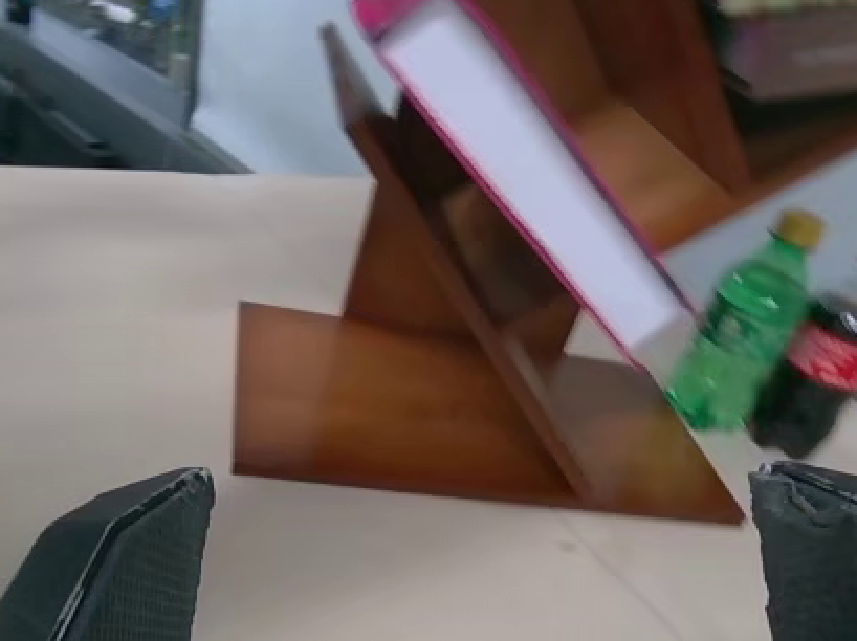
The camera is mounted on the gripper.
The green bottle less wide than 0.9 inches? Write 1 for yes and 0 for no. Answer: 0
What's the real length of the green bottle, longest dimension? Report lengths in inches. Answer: 6.1 inches.
